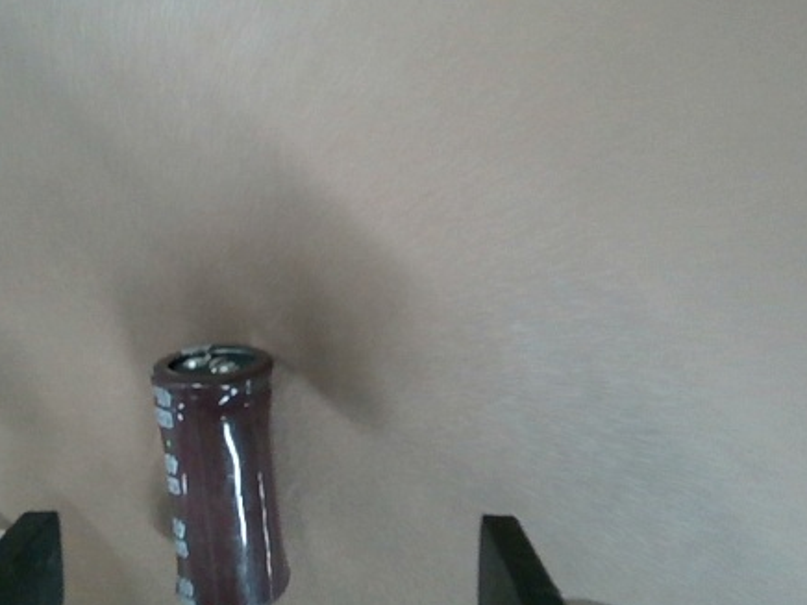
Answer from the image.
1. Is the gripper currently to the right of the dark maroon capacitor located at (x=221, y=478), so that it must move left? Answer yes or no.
yes
